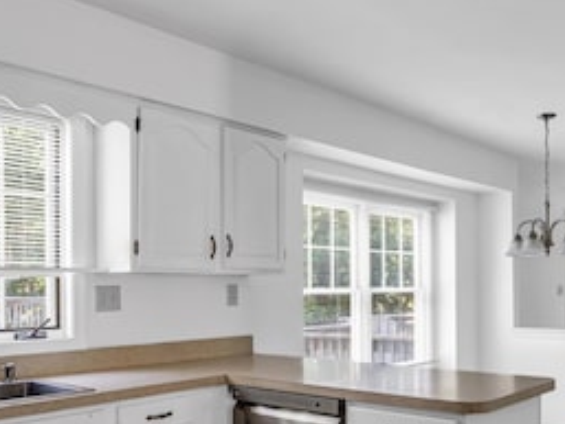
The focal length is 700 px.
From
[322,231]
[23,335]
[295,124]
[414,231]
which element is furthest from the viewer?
[414,231]

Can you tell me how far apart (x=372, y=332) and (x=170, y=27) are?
2.73 metres

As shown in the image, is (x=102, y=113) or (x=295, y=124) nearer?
(x=102, y=113)

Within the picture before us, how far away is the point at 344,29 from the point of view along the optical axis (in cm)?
318

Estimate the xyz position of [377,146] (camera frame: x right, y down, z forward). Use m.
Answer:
(0.61, -0.41, 4.43)

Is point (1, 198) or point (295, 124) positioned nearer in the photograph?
point (1, 198)

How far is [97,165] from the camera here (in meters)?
3.46

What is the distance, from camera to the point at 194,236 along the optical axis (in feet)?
11.2

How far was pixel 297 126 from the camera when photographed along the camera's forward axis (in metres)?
3.95

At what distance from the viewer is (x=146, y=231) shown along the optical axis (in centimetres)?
325

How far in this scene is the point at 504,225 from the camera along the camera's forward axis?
19.3ft

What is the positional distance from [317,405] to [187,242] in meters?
1.06

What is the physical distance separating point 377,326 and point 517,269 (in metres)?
1.69

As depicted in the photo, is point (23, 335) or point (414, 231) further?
point (414, 231)

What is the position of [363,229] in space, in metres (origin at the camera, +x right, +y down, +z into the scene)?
(0.61, 0.13, 5.11)

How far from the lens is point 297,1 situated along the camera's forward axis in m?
2.92

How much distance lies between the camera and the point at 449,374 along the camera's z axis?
2799 mm

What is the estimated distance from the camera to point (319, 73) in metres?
3.83

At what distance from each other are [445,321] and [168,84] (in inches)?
131

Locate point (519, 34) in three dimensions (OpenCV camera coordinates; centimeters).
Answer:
(106, -79, 305)

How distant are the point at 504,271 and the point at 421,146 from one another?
174 cm

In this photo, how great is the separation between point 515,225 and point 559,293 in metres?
1.36

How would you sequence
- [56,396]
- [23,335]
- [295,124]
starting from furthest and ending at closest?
[295,124] → [23,335] → [56,396]
